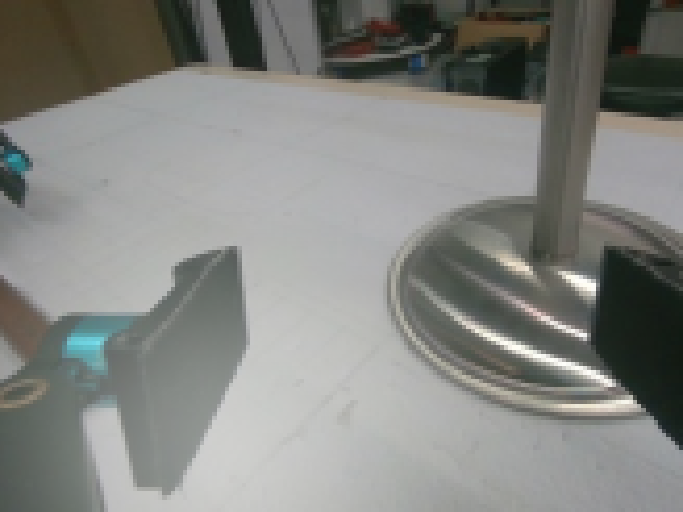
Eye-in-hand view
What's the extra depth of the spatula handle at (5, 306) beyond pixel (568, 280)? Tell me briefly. My estimate is 3.4 centimetres.
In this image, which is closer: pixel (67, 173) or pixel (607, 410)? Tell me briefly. Closer: pixel (607, 410)
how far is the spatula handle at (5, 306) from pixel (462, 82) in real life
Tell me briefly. approx 170.9 centimetres
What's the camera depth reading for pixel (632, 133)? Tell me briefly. Roughly 31.5 centimetres.
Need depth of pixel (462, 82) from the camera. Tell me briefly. Depth: 167.9 centimetres.
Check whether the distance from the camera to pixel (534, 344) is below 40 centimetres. yes
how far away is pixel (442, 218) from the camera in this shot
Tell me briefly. I'd say 25.9 centimetres.
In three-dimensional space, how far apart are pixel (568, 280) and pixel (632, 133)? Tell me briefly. roughly 19.4 centimetres
